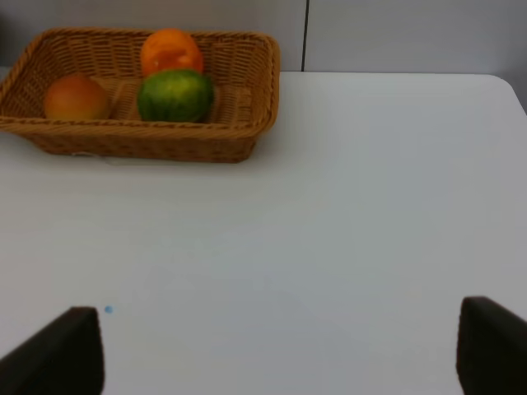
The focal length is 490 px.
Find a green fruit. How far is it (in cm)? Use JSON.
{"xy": [173, 95], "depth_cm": 52.1}
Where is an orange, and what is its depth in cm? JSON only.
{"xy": [170, 48], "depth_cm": 55.6}
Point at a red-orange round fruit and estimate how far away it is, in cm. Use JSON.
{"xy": [76, 98], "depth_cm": 52.7}
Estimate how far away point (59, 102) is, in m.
0.522
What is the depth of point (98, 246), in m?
0.467
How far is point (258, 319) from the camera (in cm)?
41.5
